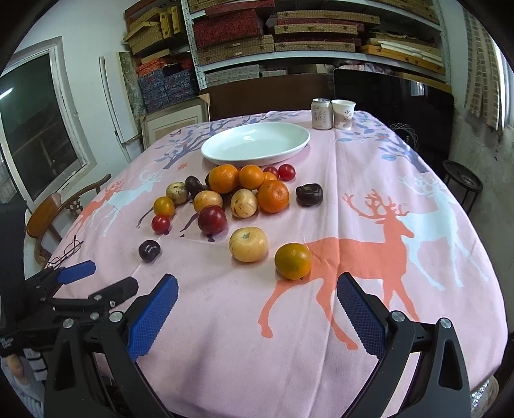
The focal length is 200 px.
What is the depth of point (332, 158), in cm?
37.9
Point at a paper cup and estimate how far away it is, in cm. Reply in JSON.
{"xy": [343, 114], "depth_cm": 46.9}
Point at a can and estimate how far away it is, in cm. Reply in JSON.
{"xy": [322, 113], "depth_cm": 49.0}
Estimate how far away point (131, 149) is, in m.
1.358
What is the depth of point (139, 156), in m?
0.592
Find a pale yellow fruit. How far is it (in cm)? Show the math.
Location: (248, 243)
Edges: (228, 244), (268, 244)
Size in the image = 268 - 228 = 40 px
Physical size: about 4.3 cm
Distance from the camera = focal length * physical size / size in the image = 200 * 4.3 / 40 = 21.5 cm
